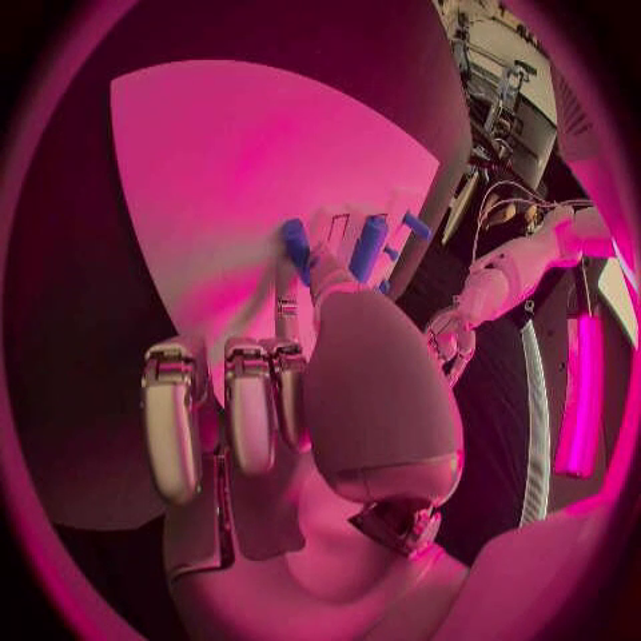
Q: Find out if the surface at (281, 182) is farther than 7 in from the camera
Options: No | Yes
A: No
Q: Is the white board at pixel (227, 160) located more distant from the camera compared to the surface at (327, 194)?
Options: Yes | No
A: No
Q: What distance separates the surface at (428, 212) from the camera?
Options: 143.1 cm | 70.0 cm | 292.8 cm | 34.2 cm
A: 34.2 cm
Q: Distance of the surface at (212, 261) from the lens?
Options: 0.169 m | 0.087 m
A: 0.087 m
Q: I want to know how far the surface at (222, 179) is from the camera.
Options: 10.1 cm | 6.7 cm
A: 6.7 cm
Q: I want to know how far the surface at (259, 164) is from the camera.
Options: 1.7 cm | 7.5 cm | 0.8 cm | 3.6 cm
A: 7.5 cm
